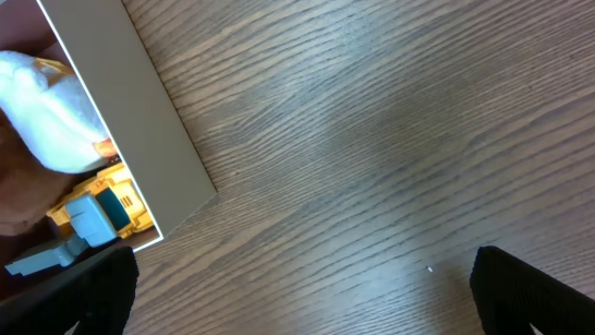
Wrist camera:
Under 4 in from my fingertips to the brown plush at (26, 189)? No.
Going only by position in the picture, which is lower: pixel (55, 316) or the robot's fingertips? Pixel (55, 316).
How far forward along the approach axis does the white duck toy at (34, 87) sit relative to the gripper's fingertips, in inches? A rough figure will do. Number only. 7
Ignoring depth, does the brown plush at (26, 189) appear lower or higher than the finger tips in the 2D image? Higher.
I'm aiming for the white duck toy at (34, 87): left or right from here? left
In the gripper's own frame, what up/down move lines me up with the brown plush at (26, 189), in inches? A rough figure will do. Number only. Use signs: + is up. -3
